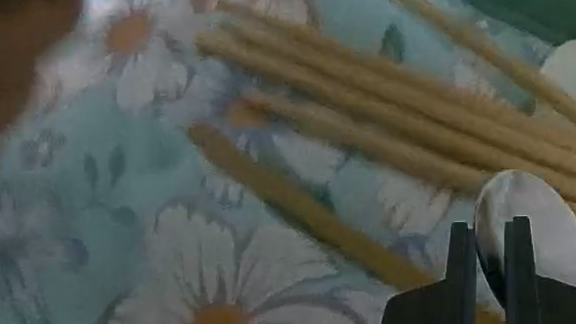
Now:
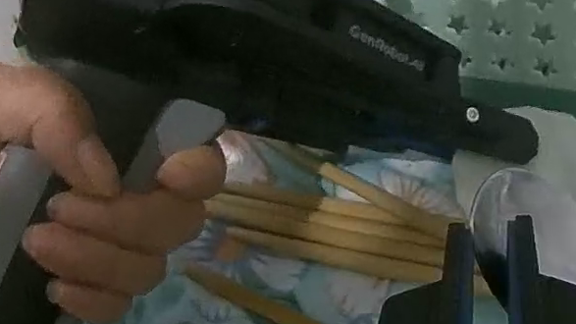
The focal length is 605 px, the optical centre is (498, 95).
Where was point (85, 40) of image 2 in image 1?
moved
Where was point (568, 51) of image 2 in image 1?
out of view
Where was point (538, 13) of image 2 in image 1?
out of view
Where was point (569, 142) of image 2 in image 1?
out of view
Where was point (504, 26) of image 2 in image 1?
out of view
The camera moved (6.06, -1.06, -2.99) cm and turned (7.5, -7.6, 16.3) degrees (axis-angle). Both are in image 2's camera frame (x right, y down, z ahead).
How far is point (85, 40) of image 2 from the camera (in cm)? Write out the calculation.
Match in image 1: it moved, so can't triangulate
Depth by eye ≈ 12.6 cm
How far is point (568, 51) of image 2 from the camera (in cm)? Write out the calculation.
Match in image 1: out of view, so can't triangulate
Depth by eye ≈ 24.3 cm
